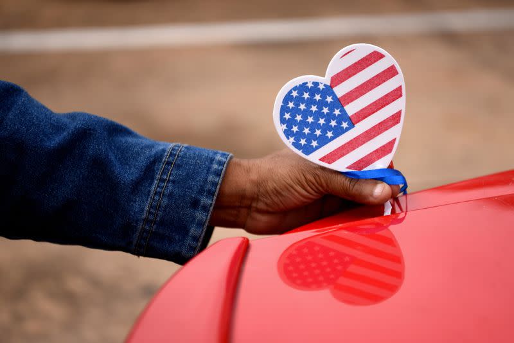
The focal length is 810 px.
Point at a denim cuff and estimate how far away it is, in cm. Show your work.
Location: (181, 204)
Opposite edges: (160, 258), (203, 149)
Apparent size = √((203 - 160)² + (258 - 149)²) = 117 px
True size ≈ 10.8 cm
Depth = focal length × true size / apparent size = 810 × 10.8 / 117 = 74.8 cm
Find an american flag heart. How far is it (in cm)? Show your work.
Location: (345, 110)
Opposite edges: (287, 145), (403, 77)
Apparent size = √((403 - 287)² + (145 - 77)²) = 134 px
True size ≈ 11.4 cm
Depth = focal length × true size / apparent size = 810 × 11.4 / 134 = 68.9 cm
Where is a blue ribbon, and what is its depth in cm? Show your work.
Location: (381, 176)
Opposite edges: (341, 171), (406, 180)
Apparent size = √((406 - 341)² + (180 - 171)²) = 66 px
True size ≈ 5.7 cm
Depth = focal length × true size / apparent size = 810 × 5.7 / 66 = 70.0 cm
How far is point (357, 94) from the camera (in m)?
0.679
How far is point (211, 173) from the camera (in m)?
0.747
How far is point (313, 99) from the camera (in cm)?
67.6
